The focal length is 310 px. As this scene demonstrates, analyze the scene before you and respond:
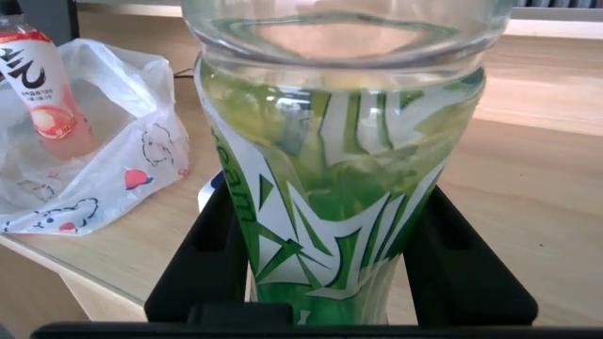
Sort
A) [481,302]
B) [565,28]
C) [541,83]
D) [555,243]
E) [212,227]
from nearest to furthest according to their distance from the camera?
1. [481,302]
2. [212,227]
3. [555,243]
4. [565,28]
5. [541,83]

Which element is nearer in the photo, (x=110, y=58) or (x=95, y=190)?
(x=95, y=190)

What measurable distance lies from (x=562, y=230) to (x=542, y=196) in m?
0.057

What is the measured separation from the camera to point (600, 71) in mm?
436

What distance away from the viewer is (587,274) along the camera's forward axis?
10.92 inches

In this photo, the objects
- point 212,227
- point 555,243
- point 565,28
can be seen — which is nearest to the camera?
point 212,227

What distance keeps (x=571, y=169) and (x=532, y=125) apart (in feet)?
0.409

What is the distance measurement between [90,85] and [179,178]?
0.226 meters

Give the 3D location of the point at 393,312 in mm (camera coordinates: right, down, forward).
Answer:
(76, 114, 251)

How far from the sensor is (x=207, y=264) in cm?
7.5

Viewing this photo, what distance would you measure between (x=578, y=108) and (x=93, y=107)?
2.470ft

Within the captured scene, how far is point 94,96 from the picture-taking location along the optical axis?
0.477m

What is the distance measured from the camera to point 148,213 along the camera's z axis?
13.98 inches

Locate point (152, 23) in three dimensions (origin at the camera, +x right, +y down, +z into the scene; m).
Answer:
(-0.341, -0.346, 0.711)

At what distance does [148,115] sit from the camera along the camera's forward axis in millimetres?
400

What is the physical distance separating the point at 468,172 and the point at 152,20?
729mm

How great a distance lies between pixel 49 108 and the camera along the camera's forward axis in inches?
16.33

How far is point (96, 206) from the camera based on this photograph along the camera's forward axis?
334 millimetres

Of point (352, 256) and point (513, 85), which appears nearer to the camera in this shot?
point (352, 256)

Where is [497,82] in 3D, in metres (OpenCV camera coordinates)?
(0.321, -0.146, 0.495)

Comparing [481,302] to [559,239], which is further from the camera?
[559,239]

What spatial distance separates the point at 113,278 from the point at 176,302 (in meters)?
0.270

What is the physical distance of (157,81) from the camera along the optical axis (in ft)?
1.462
